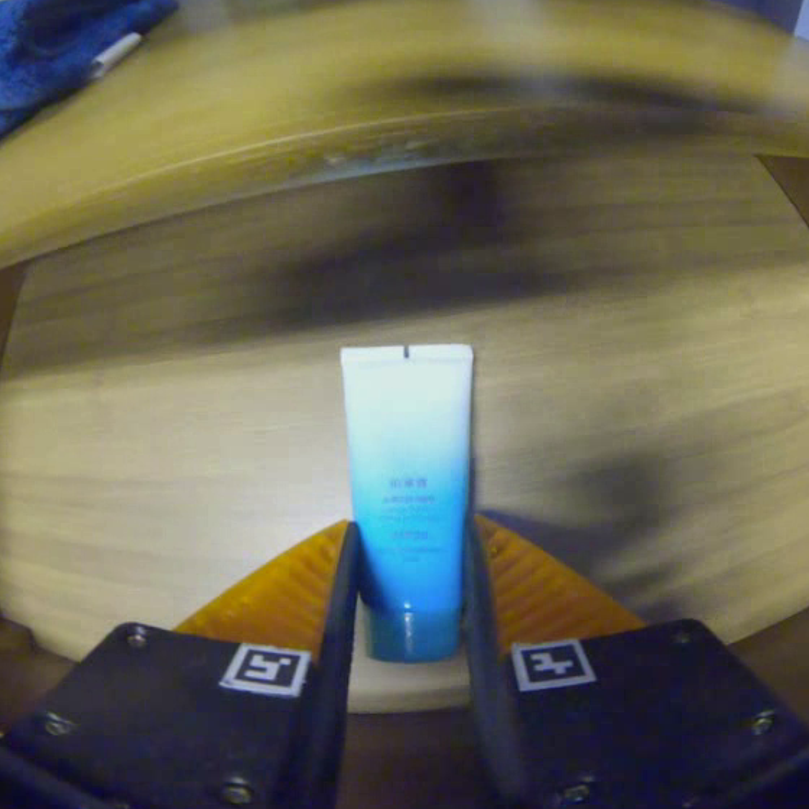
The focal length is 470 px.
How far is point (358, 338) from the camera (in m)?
0.196
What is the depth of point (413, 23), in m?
0.113
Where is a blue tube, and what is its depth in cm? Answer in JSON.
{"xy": [406, 490], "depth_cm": 13.6}
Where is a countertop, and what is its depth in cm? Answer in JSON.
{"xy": [347, 100], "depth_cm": 9.3}
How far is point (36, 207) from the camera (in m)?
0.092
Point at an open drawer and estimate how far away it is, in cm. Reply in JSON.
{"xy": [145, 447], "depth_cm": 17.9}
